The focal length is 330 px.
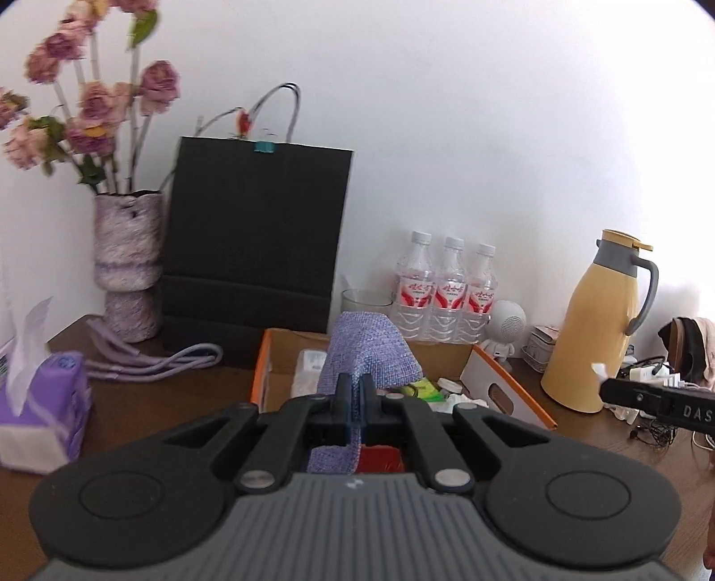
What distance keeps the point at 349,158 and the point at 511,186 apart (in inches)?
13.54

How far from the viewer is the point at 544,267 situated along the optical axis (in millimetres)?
626

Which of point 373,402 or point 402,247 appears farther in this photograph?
point 402,247

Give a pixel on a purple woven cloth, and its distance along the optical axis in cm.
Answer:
[367, 353], 16.0 cm

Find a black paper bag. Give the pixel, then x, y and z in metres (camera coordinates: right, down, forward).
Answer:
[255,242], at (-0.137, -0.079, 0.438)

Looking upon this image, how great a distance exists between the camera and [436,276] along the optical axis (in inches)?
21.94

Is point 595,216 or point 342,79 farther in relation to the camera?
point 595,216

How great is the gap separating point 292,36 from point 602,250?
648 millimetres

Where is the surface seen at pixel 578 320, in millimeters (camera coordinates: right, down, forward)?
(380, 36, 478)

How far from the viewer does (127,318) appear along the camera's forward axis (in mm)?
450

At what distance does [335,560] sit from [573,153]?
78.1 cm

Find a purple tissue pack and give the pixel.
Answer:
(40,411)

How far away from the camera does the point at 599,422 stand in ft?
1.447

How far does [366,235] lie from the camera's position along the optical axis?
566 millimetres

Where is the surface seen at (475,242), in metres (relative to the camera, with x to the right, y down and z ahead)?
(0.222, -0.107, 0.588)

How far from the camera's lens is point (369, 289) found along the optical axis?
0.597m

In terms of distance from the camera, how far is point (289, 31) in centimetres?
43.4

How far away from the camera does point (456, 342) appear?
0.589 m

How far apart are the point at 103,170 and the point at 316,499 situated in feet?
1.728

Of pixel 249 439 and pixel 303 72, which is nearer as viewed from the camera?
pixel 249 439
